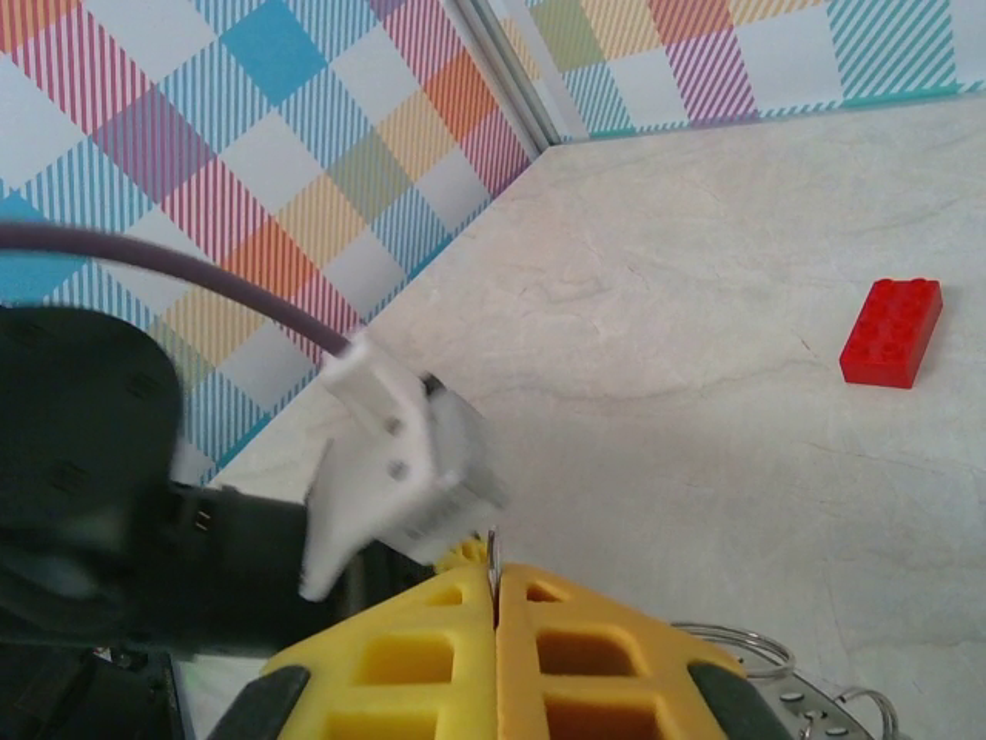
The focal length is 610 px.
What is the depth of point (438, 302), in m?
0.696
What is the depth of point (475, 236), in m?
0.771
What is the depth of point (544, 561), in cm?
36.6
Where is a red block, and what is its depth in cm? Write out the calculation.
Location: (895, 324)
Edge pixels: (871, 384), (911, 280)
Size in the image = √((911 − 871)² + (384 − 280)²) = 111 px
True size ≈ 6.3 cm
Depth = focal length × true size ÷ size in the image = 610 × 6.3 ÷ 111 = 34.6 cm
